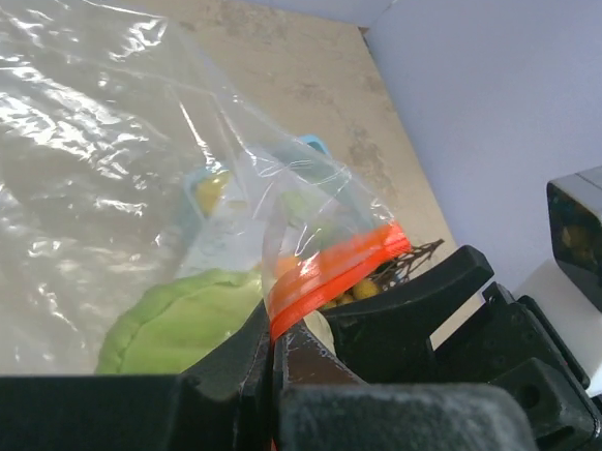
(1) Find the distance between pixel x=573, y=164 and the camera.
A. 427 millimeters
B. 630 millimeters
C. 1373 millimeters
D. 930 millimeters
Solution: B
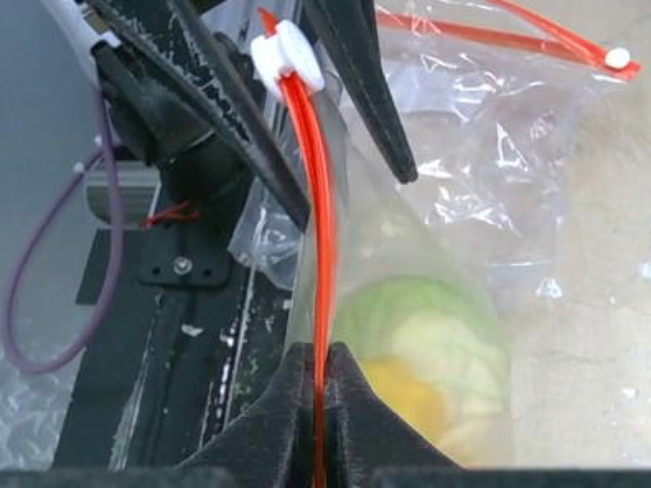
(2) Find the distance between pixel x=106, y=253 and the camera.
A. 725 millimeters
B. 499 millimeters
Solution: B
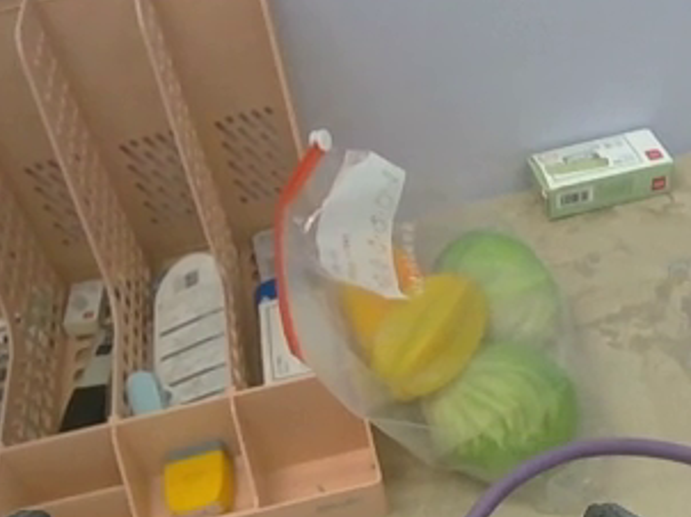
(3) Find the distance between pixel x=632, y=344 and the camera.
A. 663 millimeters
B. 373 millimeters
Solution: A
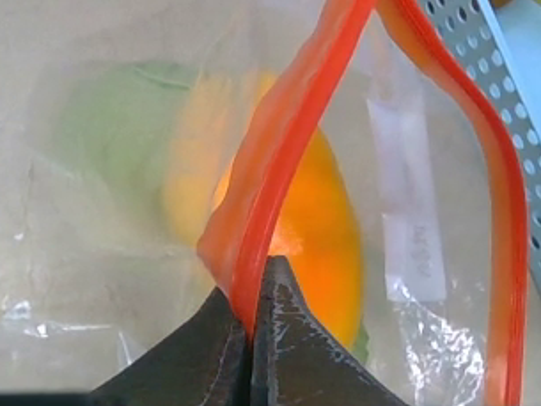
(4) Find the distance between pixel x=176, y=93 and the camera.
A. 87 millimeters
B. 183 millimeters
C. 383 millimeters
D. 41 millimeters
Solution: C
